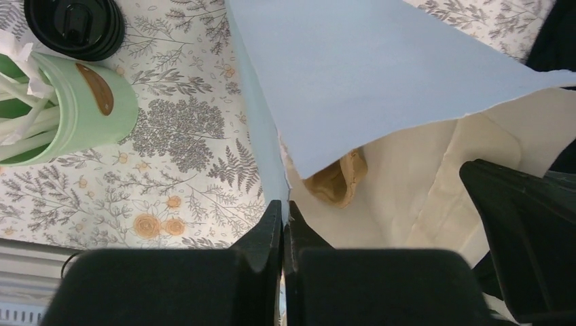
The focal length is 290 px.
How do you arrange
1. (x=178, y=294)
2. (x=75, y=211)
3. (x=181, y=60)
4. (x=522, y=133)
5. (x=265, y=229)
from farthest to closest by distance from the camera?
(x=75, y=211), (x=181, y=60), (x=522, y=133), (x=265, y=229), (x=178, y=294)

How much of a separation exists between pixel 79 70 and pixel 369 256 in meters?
0.355

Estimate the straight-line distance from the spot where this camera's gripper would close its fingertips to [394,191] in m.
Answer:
0.140

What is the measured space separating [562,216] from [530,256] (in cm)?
2.8

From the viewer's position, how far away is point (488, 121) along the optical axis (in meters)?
0.144

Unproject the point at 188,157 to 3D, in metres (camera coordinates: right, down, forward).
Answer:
(-0.145, -0.013, 0.420)

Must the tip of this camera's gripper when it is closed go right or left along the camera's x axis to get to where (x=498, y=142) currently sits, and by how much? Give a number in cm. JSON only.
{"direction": "right", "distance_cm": 10.7}

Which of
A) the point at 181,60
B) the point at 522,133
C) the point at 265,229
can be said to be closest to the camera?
the point at 265,229

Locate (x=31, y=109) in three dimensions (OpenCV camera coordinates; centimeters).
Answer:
(-21.8, -4.8, 24.4)

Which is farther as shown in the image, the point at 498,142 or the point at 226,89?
the point at 226,89

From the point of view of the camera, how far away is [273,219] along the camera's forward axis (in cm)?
11.4

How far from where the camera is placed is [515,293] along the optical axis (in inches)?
5.24

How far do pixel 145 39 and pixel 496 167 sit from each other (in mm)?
415

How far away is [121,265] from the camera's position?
0.110 feet

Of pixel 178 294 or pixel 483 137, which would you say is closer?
pixel 178 294

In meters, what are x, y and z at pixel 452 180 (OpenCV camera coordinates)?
(0.103, 0.009, 0.184)

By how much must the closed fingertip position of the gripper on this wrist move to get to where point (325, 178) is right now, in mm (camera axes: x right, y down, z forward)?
(40, -5, 166)

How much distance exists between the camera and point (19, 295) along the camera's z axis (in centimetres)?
43.9

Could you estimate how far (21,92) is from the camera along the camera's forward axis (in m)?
0.232

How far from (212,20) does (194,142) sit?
16.6 centimetres

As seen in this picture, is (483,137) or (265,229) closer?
(265,229)

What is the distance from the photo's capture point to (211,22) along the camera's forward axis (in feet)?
1.268

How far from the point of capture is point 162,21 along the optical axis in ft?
1.250

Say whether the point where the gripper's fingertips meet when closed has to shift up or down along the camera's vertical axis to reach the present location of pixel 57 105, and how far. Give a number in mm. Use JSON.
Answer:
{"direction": "up", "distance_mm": 72}

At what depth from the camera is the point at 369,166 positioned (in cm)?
29.7

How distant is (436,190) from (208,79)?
323mm

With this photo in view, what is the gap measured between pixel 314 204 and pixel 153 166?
24.9 centimetres
